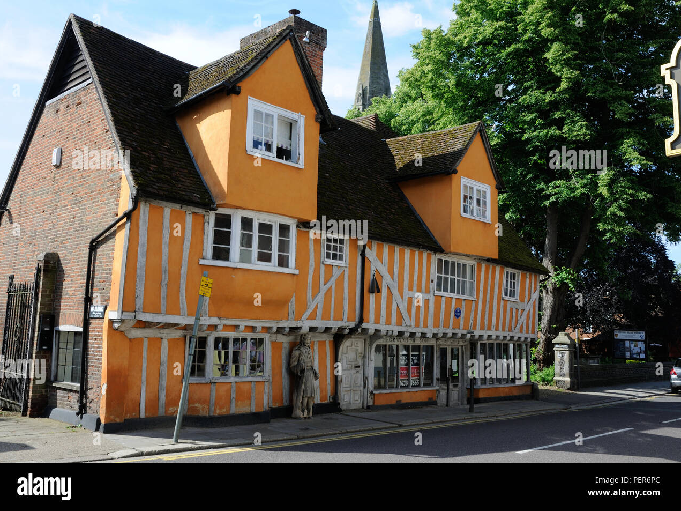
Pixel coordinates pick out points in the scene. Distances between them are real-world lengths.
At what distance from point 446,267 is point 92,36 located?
12.3 meters

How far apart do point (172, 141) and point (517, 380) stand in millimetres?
16497

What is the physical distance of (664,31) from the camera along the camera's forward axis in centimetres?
2373

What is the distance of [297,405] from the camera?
46.1ft

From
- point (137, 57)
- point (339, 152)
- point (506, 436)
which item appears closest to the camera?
point (506, 436)

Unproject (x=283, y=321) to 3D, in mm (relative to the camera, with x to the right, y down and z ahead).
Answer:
(-1376, 1596, 13745)

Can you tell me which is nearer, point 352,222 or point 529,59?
point 352,222

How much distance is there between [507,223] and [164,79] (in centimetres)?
1588

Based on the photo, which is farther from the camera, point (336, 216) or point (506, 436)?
point (336, 216)

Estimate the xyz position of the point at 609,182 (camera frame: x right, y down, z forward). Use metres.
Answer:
(10.44, -2.85, 22.08)

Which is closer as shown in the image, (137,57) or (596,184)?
(137,57)

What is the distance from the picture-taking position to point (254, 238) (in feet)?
42.4

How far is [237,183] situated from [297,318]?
3877 mm

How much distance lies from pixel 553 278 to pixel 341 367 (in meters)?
14.1

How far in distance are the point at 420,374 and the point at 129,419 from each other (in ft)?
32.7

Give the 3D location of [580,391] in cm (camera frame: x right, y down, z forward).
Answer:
(1102, 622, 2610)

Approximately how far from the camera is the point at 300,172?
45.2 feet

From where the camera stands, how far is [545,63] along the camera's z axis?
79.0 feet

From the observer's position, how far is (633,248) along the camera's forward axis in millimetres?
39725

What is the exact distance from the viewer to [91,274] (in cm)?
1226

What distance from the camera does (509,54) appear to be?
81.0 feet

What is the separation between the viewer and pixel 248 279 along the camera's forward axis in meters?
12.6
